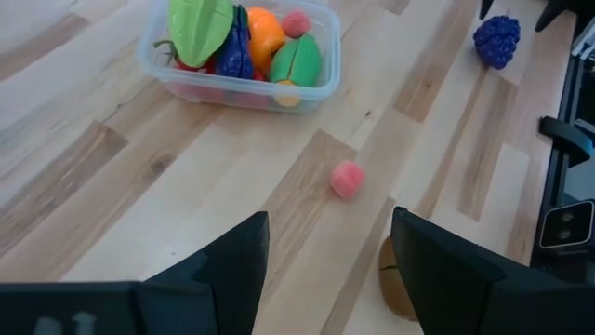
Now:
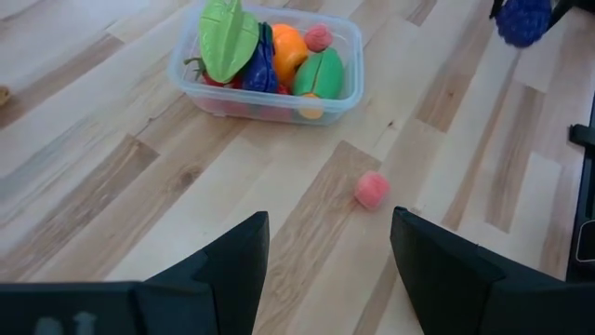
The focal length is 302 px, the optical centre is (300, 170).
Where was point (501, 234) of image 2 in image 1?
[471, 223]
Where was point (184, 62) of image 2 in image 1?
[154, 45]
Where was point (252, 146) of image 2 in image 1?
[227, 134]
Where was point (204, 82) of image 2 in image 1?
[176, 66]
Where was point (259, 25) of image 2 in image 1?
[234, 8]
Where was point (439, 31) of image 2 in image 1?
[418, 21]
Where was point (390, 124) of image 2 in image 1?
[368, 113]
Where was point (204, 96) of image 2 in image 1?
[177, 81]
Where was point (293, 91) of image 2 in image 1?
[269, 78]
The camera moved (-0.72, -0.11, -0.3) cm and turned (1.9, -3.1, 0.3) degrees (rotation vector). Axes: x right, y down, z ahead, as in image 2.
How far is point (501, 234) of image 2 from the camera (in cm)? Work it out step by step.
In image 1: (471, 223)
Lens distortion: small
With the camera's turn undone = (471, 223) rotated by (-1.9, 3.1, -0.3) degrees = (495, 234)
Parallax in x = 495 - 501 = -6 px, too small to triangulate
Estimated depth ≈ 27.6 cm
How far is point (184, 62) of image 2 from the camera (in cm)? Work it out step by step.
In image 1: (154, 45)
Lens distortion: small
With the camera's turn undone = (154, 45) rotated by (-1.9, 3.1, -0.3) degrees = (175, 60)
Parallax in x = 175 - 184 = -9 px, too small to triangulate
Estimated depth ≈ 26.4 cm
